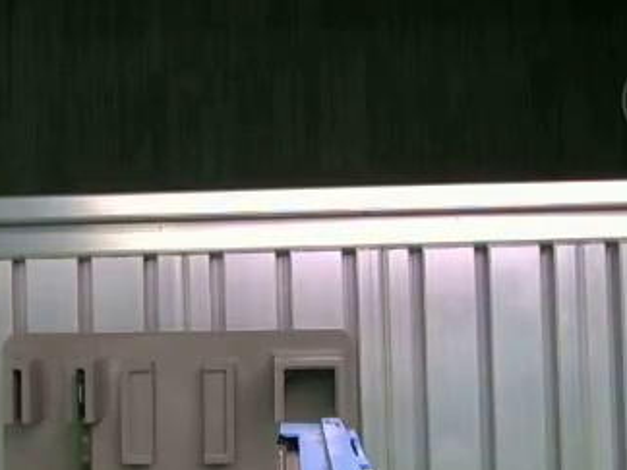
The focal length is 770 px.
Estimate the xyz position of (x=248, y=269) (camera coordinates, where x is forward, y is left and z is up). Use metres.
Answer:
(0.458, 0.039, -0.021)

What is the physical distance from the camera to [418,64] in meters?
1.337

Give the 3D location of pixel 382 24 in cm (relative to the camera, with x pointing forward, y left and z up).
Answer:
(134.0, -11.7, 36.2)

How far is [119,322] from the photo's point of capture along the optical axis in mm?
452

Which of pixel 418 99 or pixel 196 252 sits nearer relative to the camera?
pixel 196 252

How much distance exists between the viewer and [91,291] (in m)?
0.453

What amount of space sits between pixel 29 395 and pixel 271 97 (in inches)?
37.96

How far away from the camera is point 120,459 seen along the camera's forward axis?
436 mm

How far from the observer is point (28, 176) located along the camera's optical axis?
1.295 meters

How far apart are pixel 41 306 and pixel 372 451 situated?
0.216 metres

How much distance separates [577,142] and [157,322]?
1.064m

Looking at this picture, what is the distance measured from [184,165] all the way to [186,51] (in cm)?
19.7

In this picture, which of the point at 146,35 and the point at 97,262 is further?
the point at 146,35

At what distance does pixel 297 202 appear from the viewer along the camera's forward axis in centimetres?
46.1

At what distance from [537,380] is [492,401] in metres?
0.030

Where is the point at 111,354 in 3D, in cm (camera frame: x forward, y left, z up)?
(44.2, 11.8, -7.0)

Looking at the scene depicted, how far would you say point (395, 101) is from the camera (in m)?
1.331

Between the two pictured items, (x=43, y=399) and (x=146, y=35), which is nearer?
(x=43, y=399)

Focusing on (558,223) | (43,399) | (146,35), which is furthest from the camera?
(146,35)

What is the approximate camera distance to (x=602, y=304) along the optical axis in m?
0.466

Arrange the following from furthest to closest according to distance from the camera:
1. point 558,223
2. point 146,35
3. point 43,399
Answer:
1. point 146,35
2. point 558,223
3. point 43,399

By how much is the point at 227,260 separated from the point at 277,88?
0.907 meters

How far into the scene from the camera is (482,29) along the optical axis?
53.01 inches
